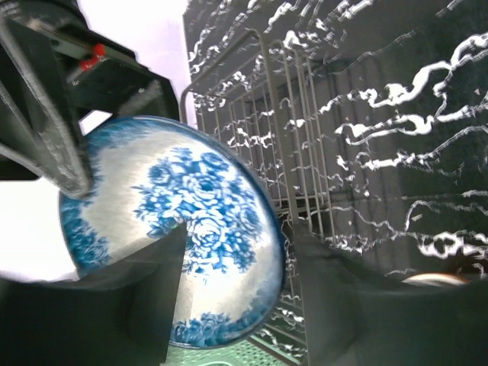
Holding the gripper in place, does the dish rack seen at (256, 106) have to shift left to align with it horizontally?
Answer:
Yes
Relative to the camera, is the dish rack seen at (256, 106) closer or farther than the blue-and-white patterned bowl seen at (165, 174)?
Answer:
Farther
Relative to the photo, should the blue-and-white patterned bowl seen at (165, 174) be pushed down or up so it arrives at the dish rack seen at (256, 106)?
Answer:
Up
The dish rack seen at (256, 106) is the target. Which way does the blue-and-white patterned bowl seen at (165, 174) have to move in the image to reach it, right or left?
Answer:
Right
